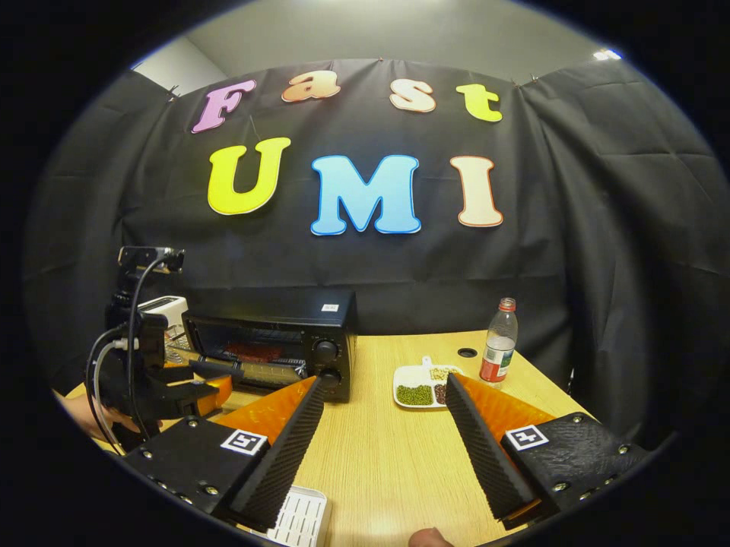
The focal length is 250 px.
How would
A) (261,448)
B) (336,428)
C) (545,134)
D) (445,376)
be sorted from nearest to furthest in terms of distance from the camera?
(261,448) < (336,428) < (445,376) < (545,134)

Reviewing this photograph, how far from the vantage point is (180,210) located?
27.55 inches

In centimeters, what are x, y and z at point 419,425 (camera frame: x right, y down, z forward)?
(8.4, 28.2, 32.1)

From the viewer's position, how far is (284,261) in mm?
714

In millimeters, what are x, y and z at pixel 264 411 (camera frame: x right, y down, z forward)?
(-51, 76, 95)

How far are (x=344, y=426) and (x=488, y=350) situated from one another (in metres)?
0.299

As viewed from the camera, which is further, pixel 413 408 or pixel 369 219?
pixel 369 219

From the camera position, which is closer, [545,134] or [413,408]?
[413,408]

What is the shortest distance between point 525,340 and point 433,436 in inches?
24.33

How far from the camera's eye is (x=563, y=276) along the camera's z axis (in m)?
0.682

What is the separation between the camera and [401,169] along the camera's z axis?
2.228 ft

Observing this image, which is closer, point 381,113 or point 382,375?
point 382,375

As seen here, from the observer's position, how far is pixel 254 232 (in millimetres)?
708

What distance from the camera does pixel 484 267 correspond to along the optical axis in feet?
2.289

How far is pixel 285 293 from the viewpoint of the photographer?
0.558 m

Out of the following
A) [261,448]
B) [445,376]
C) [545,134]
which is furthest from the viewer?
[545,134]

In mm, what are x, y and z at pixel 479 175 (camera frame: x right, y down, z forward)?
(365, -367, 676)

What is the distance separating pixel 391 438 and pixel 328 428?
0.347 feet

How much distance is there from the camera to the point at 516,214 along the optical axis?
68.1cm

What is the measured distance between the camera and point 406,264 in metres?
0.705

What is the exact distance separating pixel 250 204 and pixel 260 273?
251 mm

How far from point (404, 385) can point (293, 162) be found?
76.2cm

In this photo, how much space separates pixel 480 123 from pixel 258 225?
874 mm
